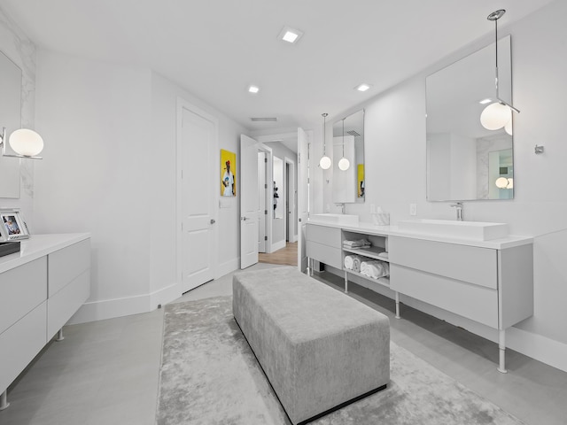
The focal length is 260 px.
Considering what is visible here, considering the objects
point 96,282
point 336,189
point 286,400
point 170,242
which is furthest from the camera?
point 336,189

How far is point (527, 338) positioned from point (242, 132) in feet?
14.8

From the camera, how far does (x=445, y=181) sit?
2551mm

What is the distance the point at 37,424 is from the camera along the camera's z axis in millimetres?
1354

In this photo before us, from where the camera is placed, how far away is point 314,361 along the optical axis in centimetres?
130

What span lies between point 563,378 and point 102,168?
412cm

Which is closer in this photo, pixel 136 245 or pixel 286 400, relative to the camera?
pixel 286 400

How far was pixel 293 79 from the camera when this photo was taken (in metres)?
2.98

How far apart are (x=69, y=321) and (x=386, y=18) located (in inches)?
153

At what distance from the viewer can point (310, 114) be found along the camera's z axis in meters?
4.10

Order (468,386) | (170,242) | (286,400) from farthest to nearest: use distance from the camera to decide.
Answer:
(170,242), (468,386), (286,400)

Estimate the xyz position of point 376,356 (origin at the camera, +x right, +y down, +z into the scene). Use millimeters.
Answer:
(535, 825, 1488)

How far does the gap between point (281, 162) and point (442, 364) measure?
5775 millimetres

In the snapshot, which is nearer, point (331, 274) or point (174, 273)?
point (174, 273)

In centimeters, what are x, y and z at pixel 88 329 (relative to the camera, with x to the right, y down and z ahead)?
(-182, 109, 242)

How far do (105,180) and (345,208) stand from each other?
3.08m

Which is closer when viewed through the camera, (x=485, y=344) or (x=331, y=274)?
(x=485, y=344)

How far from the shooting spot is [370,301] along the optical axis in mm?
3086

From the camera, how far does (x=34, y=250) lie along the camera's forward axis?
153 cm

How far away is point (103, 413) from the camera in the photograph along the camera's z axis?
144 cm

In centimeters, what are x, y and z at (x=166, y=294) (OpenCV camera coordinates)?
(-137, 96, 304)

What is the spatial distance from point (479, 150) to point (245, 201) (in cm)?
339

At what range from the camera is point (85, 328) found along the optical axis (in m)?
2.46
